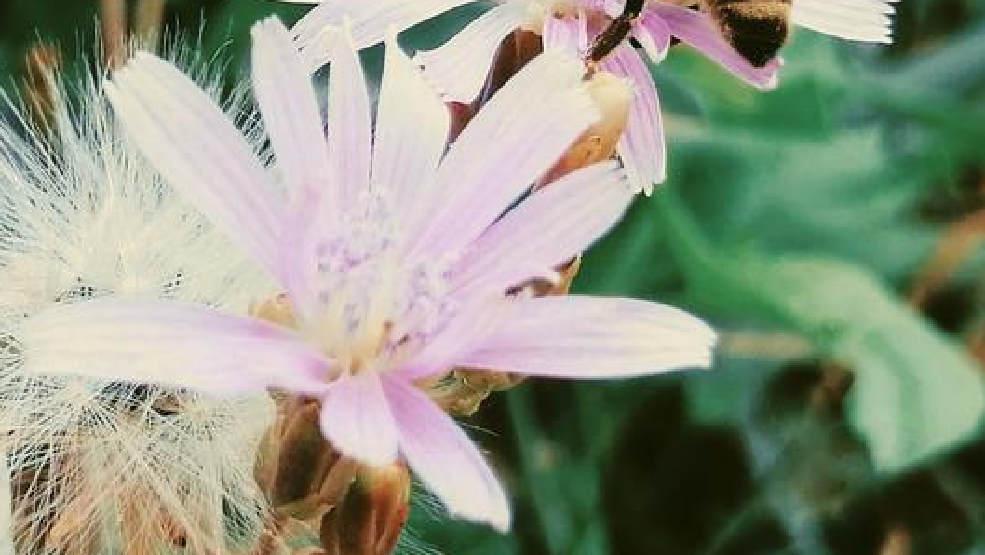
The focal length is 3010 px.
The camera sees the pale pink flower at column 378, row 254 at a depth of 4.7 inches.
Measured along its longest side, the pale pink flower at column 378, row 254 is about 1.1 inches.
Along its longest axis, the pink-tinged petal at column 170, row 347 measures 0.5 inches.
